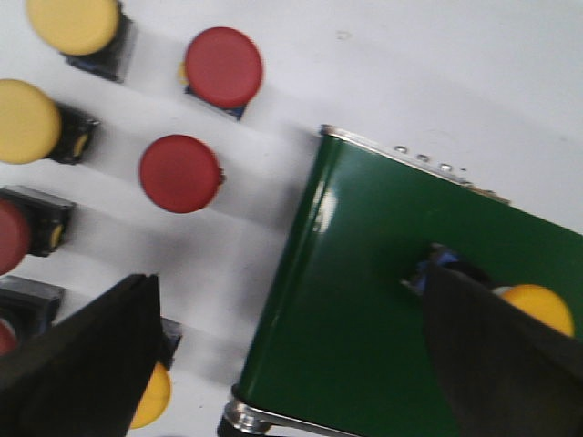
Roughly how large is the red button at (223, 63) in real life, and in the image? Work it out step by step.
Actual size ≈ 3.8 cm
Endpoints: (223, 27), (223, 107)
Size in the image = 107 − 27 = 80 px
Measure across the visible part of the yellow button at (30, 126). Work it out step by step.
Actual size ≈ 3.4 cm
Endpoints: (30, 85), (30, 161)
Size in the image = 161 − 85 = 76 px
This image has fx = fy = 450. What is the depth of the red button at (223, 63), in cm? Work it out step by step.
Distance = focal length × actual size / size in the image = 450 × 3.8 / 80 = 21.4 cm
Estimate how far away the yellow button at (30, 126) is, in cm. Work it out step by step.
Distance = focal length × actual size / size in the image = 450 × 3.4 / 76 = 20.1 cm
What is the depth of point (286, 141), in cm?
29.9
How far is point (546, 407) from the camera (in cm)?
6.8
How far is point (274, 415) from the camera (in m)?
0.237
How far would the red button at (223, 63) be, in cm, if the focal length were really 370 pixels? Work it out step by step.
Distance = focal length × actual size / size in the image = 370 × 3.8 / 80 = 17.6 cm
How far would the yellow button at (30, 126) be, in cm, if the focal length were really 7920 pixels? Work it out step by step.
Distance = focal length × actual size / size in the image = 7920 × 3.4 / 76 = 354.3 cm
